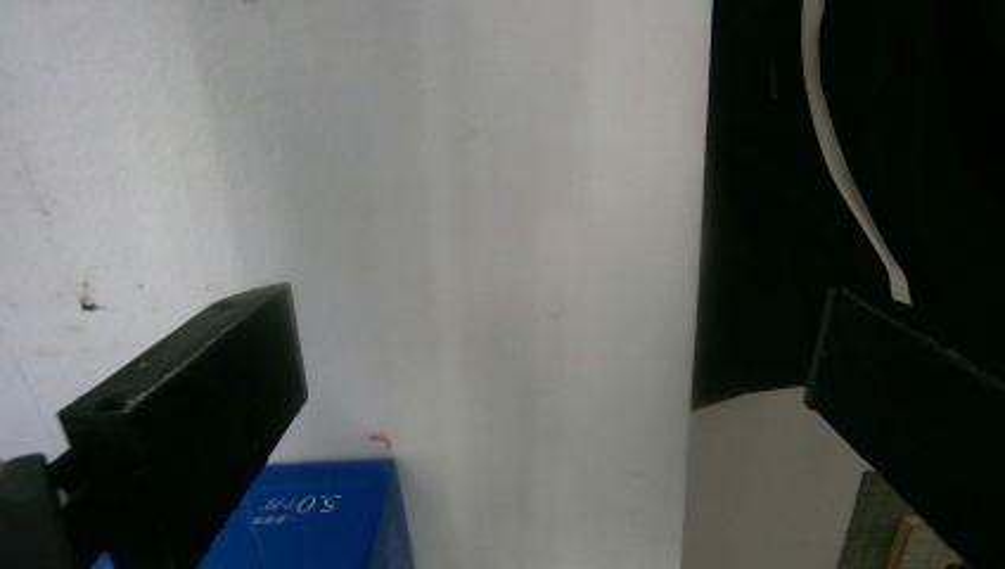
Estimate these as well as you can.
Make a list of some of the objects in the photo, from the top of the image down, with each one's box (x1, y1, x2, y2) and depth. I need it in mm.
1. black fabric: [692, 0, 1005, 408], 254 mm
2. white cable: [801, 0, 913, 303], 294 mm
3. blue box: [199, 460, 415, 569], 213 mm

